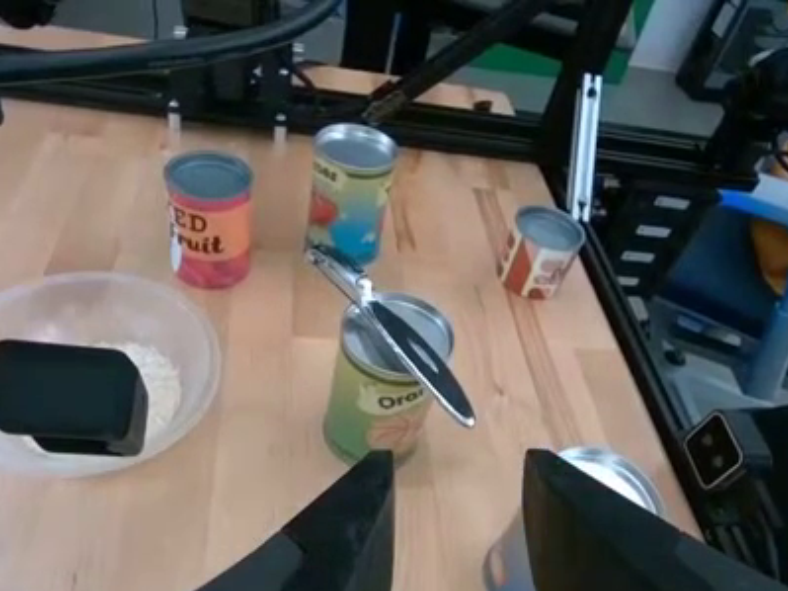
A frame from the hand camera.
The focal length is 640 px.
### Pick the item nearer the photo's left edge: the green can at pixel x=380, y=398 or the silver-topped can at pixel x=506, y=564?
the green can

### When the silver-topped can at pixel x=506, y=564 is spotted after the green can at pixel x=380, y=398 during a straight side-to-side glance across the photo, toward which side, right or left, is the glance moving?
right

